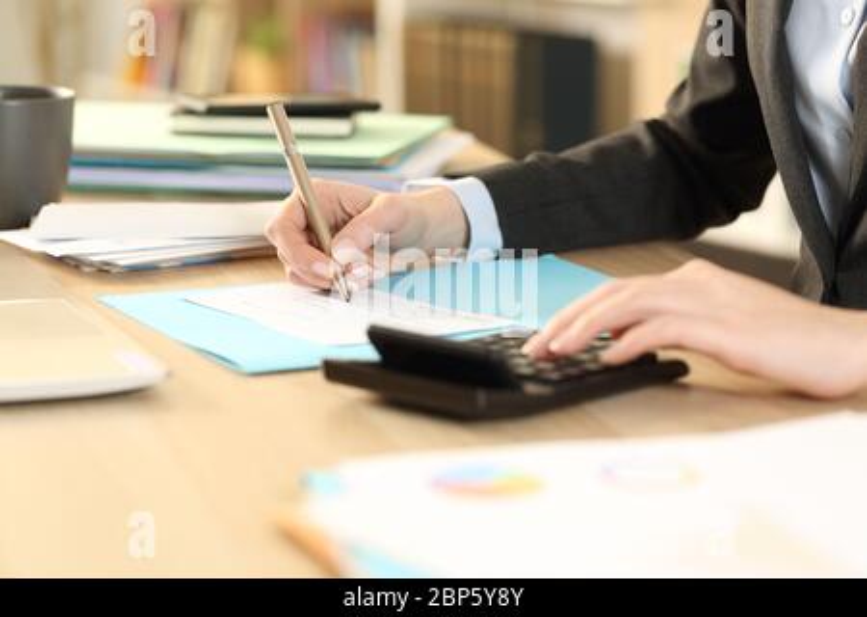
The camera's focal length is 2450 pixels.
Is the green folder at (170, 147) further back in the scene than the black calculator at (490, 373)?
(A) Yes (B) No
A
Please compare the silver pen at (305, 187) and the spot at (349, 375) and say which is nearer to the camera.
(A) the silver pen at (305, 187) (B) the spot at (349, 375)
B
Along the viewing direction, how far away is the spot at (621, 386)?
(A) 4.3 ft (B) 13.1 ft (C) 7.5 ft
A
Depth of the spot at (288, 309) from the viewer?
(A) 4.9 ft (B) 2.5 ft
A
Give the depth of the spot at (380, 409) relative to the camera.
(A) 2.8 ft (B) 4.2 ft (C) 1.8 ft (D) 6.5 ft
B
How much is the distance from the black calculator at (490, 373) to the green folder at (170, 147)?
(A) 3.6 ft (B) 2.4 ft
B
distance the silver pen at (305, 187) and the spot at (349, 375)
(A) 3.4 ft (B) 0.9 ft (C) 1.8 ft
B
